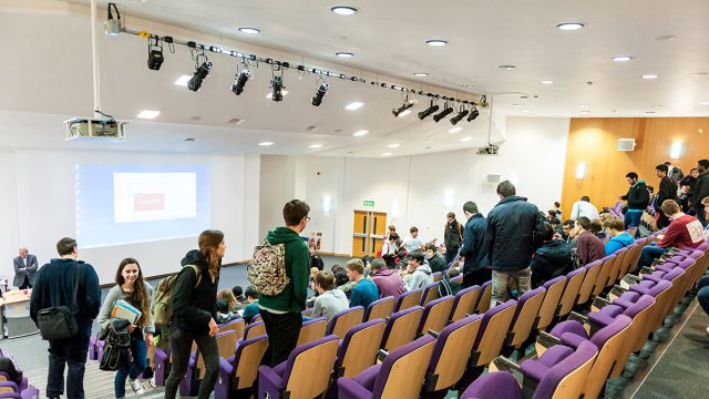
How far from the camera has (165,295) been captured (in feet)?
11.7

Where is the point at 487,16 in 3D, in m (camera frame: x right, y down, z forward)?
(1.11, -1.53, 3.86)

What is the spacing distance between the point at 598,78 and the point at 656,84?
1.16 m

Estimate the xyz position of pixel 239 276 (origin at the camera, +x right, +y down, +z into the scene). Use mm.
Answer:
(-3210, 2156, 12984)

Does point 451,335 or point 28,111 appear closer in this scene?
point 451,335

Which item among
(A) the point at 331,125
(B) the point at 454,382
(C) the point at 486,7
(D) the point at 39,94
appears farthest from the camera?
(A) the point at 331,125

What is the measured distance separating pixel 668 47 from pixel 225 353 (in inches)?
205

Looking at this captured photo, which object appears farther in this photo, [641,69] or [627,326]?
[641,69]

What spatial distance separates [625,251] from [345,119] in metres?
5.32

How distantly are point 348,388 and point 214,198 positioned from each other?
11486mm

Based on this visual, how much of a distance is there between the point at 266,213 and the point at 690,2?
14.4m

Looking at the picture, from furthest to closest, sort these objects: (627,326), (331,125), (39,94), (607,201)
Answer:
(607,201) > (331,125) > (39,94) > (627,326)

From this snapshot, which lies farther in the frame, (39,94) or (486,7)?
(39,94)

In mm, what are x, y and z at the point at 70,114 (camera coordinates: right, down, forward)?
(-3767, -1124, 6148)

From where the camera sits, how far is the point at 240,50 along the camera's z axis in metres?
5.48

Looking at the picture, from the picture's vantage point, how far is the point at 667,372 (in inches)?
139

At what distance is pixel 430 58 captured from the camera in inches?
231

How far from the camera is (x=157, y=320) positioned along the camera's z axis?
3.57 metres

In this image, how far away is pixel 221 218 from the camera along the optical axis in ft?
44.2

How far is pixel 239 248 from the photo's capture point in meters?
14.2

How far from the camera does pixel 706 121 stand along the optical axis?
1212cm

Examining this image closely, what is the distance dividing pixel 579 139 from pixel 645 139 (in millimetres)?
1635

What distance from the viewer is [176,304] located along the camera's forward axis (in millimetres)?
3021
